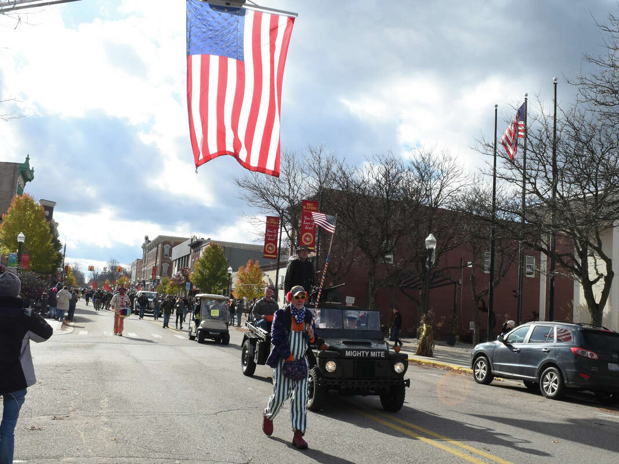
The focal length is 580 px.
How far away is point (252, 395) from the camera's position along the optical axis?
406 inches

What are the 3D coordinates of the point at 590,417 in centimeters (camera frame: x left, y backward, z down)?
(-506, -1053, 334)

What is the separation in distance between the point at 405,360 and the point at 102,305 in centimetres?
6291

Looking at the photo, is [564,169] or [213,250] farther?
[213,250]

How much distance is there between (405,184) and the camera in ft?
105

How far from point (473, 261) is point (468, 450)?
25994 millimetres

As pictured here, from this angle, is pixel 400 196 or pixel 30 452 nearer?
pixel 30 452

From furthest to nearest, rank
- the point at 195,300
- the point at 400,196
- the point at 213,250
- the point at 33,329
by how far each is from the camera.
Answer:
the point at 213,250, the point at 400,196, the point at 195,300, the point at 33,329

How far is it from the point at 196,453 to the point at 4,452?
2010 millimetres

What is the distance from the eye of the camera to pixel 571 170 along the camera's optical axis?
17250 millimetres

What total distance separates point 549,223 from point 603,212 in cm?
241

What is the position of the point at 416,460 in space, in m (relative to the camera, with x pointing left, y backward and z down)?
(-1.15, -6.25, 2.47)

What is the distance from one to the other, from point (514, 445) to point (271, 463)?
333 centimetres

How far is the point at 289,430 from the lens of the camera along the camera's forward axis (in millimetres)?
7676

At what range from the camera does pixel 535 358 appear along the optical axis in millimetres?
13610

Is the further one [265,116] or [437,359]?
[437,359]

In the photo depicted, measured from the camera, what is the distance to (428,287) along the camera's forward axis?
22119 millimetres

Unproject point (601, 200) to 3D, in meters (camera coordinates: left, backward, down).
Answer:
(-7.80, -15.58, -0.84)

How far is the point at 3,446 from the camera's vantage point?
460 cm

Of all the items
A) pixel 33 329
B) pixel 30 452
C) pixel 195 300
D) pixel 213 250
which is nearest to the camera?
pixel 33 329

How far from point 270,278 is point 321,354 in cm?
4704

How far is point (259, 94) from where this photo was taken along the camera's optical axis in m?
10.3

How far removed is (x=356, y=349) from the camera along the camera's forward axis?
9104mm
